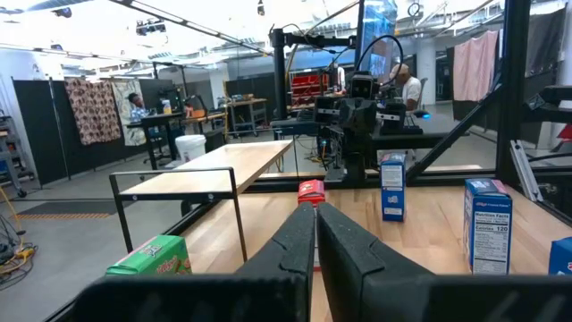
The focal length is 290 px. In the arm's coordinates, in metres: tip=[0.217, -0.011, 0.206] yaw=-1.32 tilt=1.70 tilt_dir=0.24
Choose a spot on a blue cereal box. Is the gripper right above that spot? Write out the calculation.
Blue cereal box: at (557, 267)
Where the gripper would land: below the image
Gap right in the image: about 0.220 m
Gap up in the image: about 0.125 m
Image right, in the arm's axes = (cos(yaw), sin(yaw)) = (cos(-1.32), sin(-1.32)) = (0.248, -0.969)
Image up, in the arm's axes = (-sin(yaw), cos(yaw)) = (0.969, 0.248)
Move = gap right * image right + gap up * image up = 0.220 * (0.248, -0.969) + 0.125 * (0.969, 0.248) = (0.176, -0.182) m
Goal = tip + move = (0.217, -0.011) + (0.176, -0.182) = (0.393, -0.193) m
Length of the move = sqrt(0.176^2 + (-0.182)^2) = 0.253 m
Lined up (within 0.02 m)? 0.253 >= 0.02, so no
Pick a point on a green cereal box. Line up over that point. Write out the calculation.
Green cereal box: at (159, 258)
Where the gripper would land: below the image
Gap right in the image: about -0.152 m
Gap up in the image: about 0.166 m
Image right, in the arm's axes = (cos(yaw), sin(yaw)) = (cos(-1.32), sin(-1.32)) = (0.248, -0.969)
Image up, in the arm's axes = (-sin(yaw), cos(yaw)) = (0.969, 0.248)
Move = gap right * image right + gap up * image up = -0.152 * (0.248, -0.969) + 0.166 * (0.969, 0.248) = (0.123, 0.188) m
Goal = tip + move = (0.217, -0.011) + (0.123, 0.188) = (0.340, 0.177) m
Length of the move = sqrt(0.123^2 + 0.188^2) = 0.225 m
Already lined up (within 0.02 m)? 0.225 >= 0.02, so no
